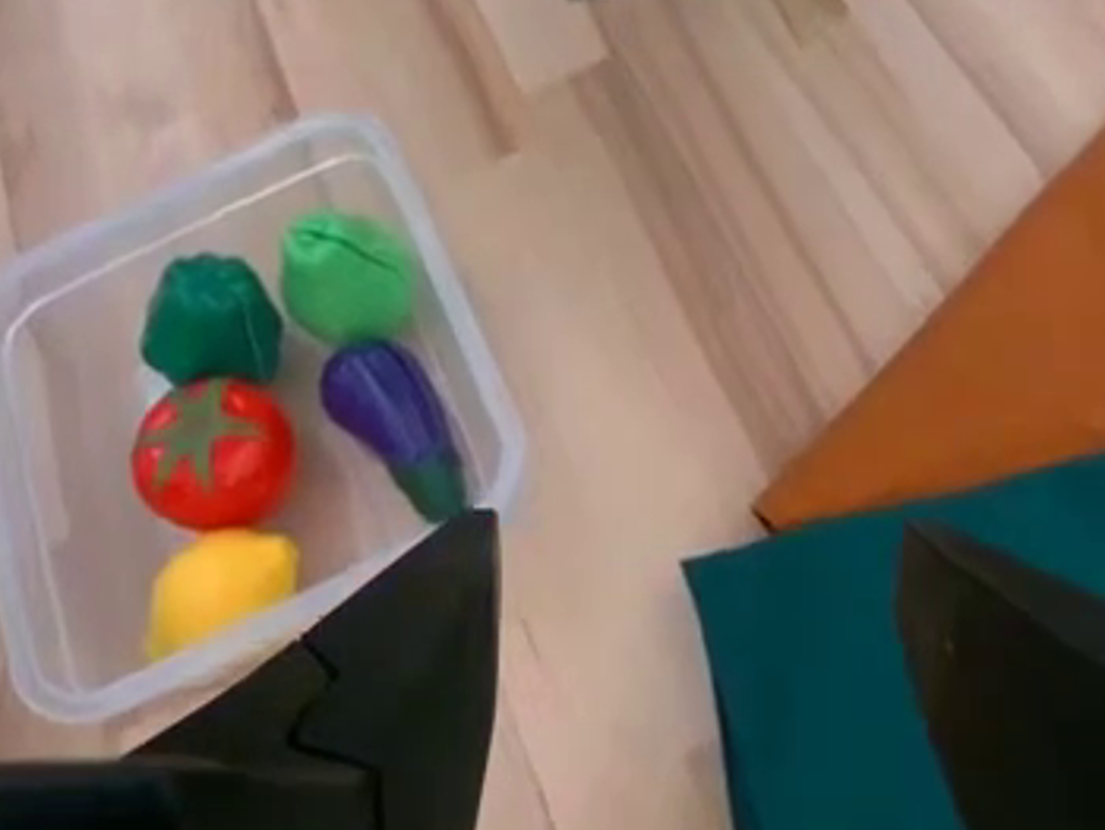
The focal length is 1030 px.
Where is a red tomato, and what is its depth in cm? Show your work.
Position in the image: (213, 452)
Opposite edges: (134, 456), (295, 456)
Span in pixels = 295 - 134 = 161 px
Actual span ≈ 5.3 cm
Depth = focal length × actual span / span in pixels = 1030 × 5.3 / 161 = 33.9 cm
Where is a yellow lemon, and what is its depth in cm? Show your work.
Position in the image: (232, 588)
Opposite edges: (149, 614), (293, 542)
Span in pixels = √((293 - 149)² + (614 - 542)²) = 161 px
Actual span ≈ 5.0 cm
Depth = focal length × actual span / span in pixels = 1030 × 5.0 / 161 = 32.0 cm
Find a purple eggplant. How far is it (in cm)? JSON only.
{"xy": [393, 418], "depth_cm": 35.2}
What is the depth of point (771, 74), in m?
0.423
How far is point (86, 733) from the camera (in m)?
0.361
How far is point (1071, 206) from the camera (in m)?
0.367
